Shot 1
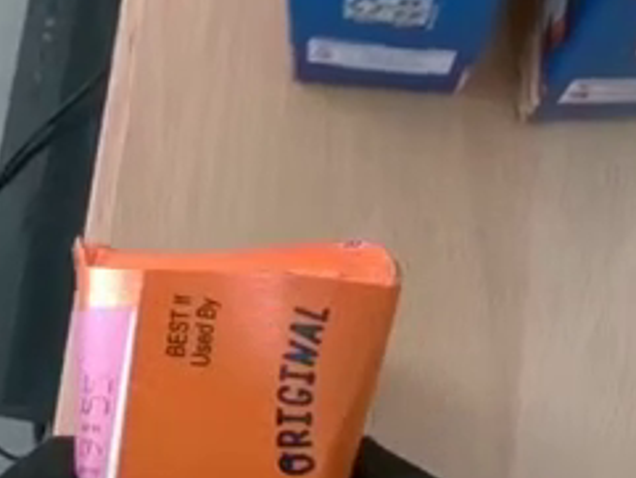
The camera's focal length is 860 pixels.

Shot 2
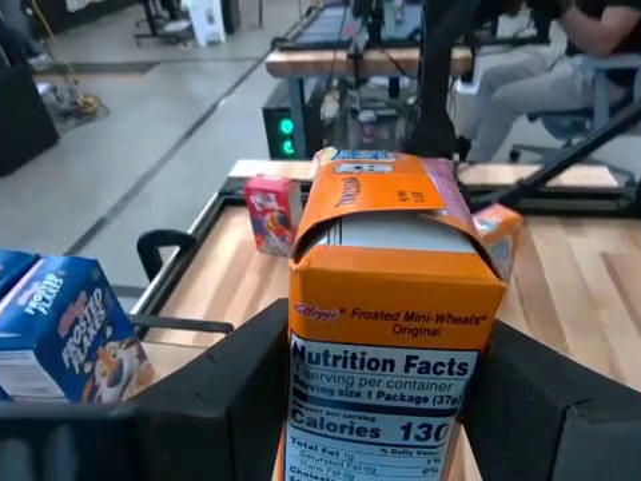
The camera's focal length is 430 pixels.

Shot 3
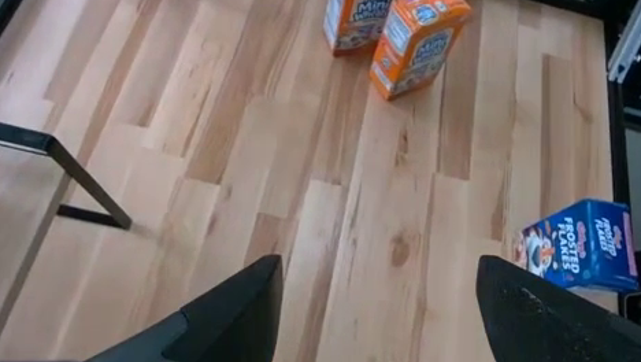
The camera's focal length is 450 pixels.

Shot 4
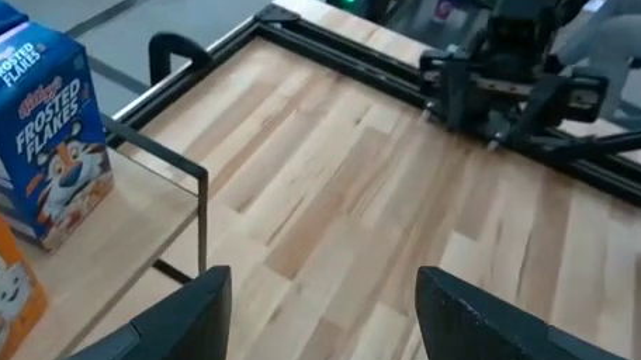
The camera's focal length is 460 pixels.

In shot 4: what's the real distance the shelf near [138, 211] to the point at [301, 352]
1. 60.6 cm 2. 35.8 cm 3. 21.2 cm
3. 21.2 cm
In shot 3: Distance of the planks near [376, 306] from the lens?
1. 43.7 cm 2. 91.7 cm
1. 43.7 cm
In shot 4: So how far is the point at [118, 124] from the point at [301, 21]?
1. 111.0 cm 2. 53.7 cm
2. 53.7 cm
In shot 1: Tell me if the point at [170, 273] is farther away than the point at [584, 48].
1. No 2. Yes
1. No
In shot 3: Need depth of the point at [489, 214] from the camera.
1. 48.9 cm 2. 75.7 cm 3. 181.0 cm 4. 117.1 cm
1. 48.9 cm
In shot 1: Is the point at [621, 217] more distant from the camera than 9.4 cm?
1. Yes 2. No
1. Yes
